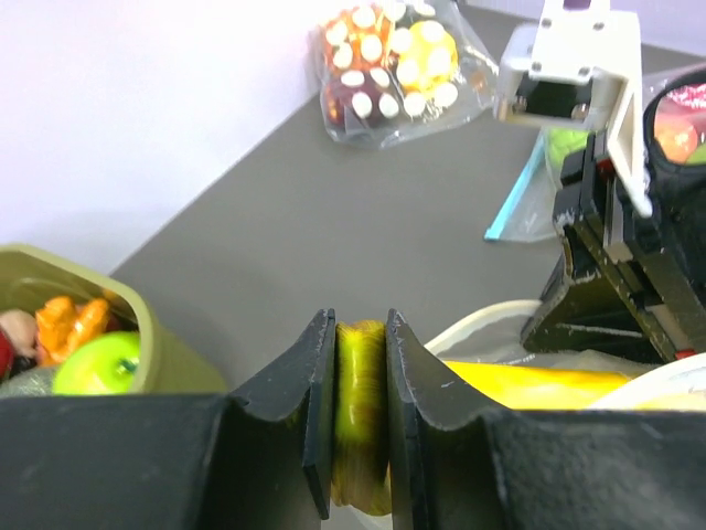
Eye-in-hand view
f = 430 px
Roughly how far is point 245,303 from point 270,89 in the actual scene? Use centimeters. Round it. ~31 cm.
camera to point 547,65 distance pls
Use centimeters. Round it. ~14 cm.
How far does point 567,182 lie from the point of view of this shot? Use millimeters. ~190 mm.
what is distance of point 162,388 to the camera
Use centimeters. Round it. ~30 cm.
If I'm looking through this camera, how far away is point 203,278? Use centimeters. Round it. ~53 cm.
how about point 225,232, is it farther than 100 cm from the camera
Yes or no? No.
